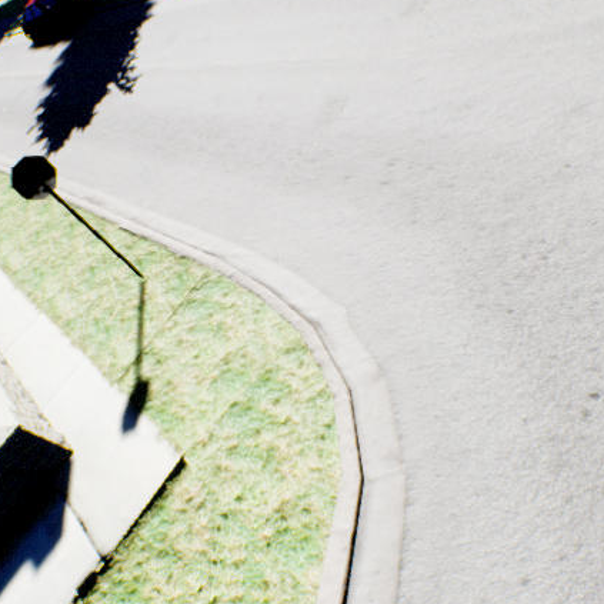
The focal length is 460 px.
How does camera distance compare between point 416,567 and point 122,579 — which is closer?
point 416,567

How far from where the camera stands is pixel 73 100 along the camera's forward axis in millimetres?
13089

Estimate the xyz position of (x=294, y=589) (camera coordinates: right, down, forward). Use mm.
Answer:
(-86, 2155, 3676)

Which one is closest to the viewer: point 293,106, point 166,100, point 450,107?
point 450,107

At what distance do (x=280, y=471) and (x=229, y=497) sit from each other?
538 mm

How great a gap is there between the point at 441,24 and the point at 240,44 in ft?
16.0

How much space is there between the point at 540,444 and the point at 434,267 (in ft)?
6.04

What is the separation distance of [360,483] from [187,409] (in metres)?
2.00

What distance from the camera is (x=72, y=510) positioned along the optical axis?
4.79 metres

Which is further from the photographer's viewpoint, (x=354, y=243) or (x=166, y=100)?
(x=166, y=100)

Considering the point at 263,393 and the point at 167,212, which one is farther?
the point at 167,212

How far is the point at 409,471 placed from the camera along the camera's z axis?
12.8 ft

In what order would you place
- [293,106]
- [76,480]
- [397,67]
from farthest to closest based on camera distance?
[293,106] > [397,67] > [76,480]

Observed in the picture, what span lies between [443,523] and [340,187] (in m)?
3.99

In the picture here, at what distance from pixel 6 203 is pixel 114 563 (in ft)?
31.5

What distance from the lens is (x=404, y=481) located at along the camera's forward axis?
388 cm

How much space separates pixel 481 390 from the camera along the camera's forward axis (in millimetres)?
4047

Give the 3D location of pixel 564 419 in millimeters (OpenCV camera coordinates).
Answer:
(1893, 838, 3734)

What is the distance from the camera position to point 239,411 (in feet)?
15.4

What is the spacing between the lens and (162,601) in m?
3.97

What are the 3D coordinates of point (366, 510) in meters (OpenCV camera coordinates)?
(0.47, 1.63, 3.87)

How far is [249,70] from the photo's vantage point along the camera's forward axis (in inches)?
360

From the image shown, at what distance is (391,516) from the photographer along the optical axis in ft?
12.4
